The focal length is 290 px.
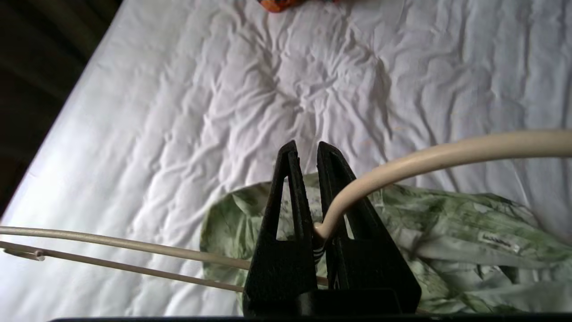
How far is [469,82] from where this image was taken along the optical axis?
57.6 centimetres

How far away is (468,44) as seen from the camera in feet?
1.977

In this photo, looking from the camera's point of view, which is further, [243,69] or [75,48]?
[75,48]

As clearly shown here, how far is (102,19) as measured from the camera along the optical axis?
1.266 meters

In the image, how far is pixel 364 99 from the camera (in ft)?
1.914

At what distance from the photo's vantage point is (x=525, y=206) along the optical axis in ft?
1.562

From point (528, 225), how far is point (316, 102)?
419 mm

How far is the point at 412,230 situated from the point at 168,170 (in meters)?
0.471

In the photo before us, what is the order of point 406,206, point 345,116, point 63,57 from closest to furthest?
1. point 406,206
2. point 345,116
3. point 63,57

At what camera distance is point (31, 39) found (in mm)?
1237

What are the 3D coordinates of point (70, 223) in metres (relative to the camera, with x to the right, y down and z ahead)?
(-0.426, 0.121, 0.557)

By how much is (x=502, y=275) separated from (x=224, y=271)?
17.69 inches

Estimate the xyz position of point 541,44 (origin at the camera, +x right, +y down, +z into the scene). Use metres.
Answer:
(0.525, -0.244, 0.583)

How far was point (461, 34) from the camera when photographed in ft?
2.004

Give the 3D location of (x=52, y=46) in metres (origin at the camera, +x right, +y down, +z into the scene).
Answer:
(-1.088, -0.538, 1.313)

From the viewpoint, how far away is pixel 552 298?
0.434 metres

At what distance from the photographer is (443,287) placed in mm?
440

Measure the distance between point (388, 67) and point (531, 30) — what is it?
30.9 cm

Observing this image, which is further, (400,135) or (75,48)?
(75,48)

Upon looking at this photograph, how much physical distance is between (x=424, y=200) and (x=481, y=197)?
0.308 ft

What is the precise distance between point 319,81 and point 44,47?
54.80 inches

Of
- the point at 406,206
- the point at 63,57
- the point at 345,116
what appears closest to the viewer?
the point at 406,206
